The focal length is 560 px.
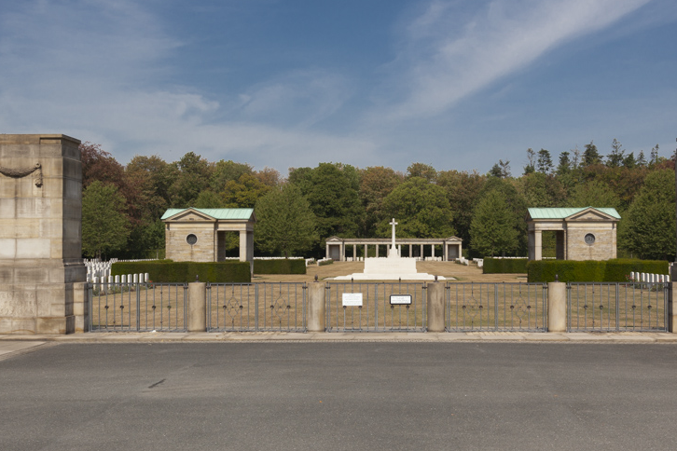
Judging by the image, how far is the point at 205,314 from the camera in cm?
1603

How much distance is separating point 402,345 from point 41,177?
10.3m

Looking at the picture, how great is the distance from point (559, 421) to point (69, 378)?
8.18m

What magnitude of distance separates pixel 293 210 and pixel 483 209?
28319mm

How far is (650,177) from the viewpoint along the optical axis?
68.8m

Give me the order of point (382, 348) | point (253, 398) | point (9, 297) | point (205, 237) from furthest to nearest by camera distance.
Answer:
point (205, 237) > point (9, 297) > point (382, 348) > point (253, 398)

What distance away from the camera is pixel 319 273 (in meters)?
51.0

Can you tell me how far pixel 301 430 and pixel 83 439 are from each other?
8.48 feet

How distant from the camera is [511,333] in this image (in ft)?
46.7

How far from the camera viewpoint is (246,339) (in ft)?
45.6

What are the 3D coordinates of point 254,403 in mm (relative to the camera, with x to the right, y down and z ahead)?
(-1226, 2610, 8289)

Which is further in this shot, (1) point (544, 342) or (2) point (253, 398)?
(1) point (544, 342)

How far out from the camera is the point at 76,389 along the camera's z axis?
9.38 meters

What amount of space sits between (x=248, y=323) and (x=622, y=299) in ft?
57.5

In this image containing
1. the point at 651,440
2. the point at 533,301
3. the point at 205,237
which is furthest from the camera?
the point at 205,237

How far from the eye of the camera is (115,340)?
14.1 m

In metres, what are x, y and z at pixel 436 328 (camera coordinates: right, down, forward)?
(2.60, 2.73, 14.59)

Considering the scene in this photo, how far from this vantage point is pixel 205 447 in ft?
21.3

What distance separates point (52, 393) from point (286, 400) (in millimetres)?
3777

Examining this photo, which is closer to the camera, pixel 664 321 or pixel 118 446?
pixel 118 446

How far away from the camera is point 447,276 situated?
44542 millimetres

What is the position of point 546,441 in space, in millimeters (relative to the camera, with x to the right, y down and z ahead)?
(2464, 2555, 6415)

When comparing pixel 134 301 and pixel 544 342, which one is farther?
pixel 134 301
